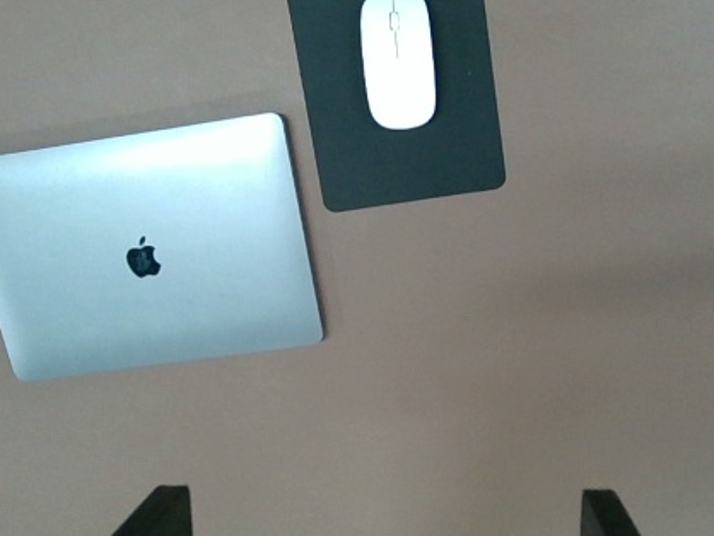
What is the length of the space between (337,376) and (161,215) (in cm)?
21.8

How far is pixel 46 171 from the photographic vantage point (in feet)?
2.029

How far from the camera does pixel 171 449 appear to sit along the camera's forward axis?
2.219ft

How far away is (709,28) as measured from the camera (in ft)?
1.736

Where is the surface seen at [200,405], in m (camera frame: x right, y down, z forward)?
(-0.150, 0.134, 0.661)

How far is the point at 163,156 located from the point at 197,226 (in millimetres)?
67

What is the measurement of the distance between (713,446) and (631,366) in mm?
120

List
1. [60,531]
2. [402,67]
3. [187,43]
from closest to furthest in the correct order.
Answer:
[402,67], [187,43], [60,531]

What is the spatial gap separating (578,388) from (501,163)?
227 millimetres

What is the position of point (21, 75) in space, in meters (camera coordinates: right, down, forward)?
(-0.291, -0.168, 0.610)

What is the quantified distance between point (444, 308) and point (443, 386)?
0.078 m

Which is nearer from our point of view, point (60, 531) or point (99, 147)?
point (99, 147)

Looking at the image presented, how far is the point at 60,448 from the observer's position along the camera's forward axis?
690 millimetres

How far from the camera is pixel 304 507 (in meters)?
0.675

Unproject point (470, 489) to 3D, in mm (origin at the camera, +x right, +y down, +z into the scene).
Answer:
(114, 221, 649)

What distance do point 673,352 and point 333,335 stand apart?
0.321 meters

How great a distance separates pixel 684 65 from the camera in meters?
0.538

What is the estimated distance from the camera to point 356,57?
57.0cm

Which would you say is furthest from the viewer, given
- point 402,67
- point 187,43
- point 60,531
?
point 60,531

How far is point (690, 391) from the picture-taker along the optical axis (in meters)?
0.600

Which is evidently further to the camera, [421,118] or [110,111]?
[110,111]

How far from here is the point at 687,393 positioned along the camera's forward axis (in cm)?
60.1

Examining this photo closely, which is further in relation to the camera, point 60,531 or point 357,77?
point 60,531
